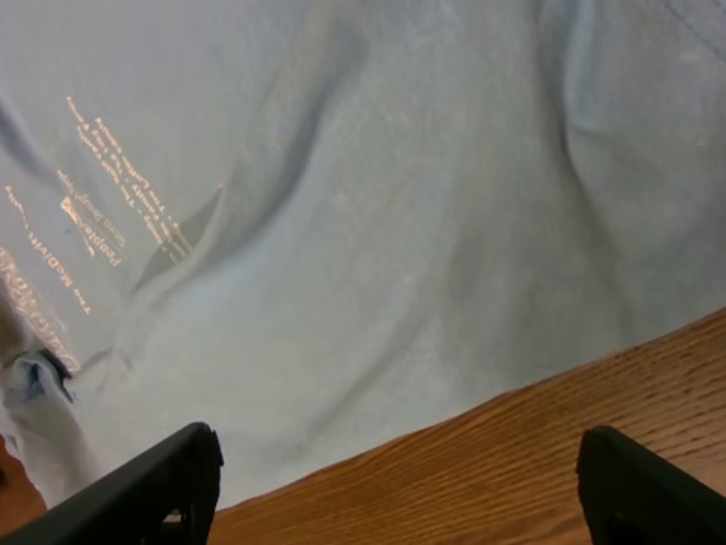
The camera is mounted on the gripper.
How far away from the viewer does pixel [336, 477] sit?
0.253 metres
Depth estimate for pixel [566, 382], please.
0.164 metres
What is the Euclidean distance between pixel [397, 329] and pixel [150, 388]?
0.201 metres
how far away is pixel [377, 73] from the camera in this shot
0.163 metres
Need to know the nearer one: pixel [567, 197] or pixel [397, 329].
Pixel [567, 197]
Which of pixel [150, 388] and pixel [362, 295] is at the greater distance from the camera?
Pixel [150, 388]
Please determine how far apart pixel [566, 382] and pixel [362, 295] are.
0.083 metres
